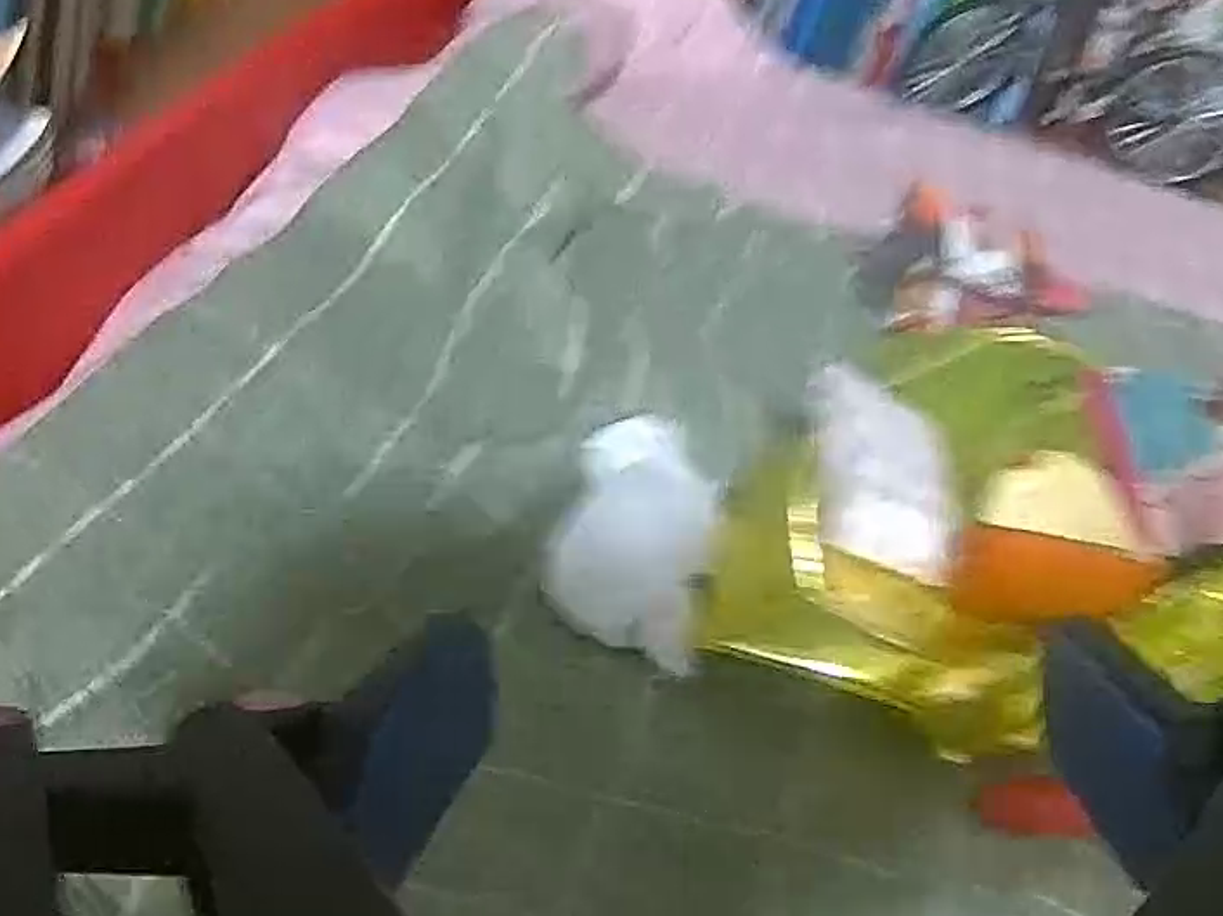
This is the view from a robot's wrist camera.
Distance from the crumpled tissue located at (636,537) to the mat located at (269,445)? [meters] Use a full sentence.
The Euclidean distance from the mat located at (269,445) to the crumpled tissue located at (636,537) measures 0.070 m.
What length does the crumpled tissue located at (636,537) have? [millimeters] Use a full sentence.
The overall length of the crumpled tissue located at (636,537) works out to 46 mm.
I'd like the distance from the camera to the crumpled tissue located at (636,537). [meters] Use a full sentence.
The crumpled tissue located at (636,537) lies at roughly 0.231 m from the camera.
